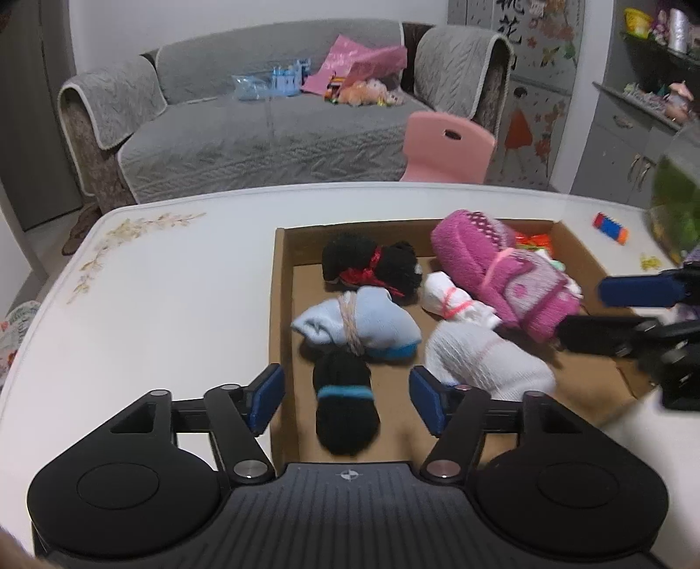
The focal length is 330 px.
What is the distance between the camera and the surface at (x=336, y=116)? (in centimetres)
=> Approximately 95.3 centimetres
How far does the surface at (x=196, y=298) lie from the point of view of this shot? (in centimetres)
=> Approximately 29.9 centimetres
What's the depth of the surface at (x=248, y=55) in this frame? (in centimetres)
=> Approximately 111.6 centimetres
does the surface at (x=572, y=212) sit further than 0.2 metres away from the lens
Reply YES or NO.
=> YES
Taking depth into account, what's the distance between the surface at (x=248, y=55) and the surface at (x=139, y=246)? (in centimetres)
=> Approximately 127.1 centimetres
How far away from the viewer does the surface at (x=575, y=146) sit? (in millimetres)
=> Approximately 1108 millimetres
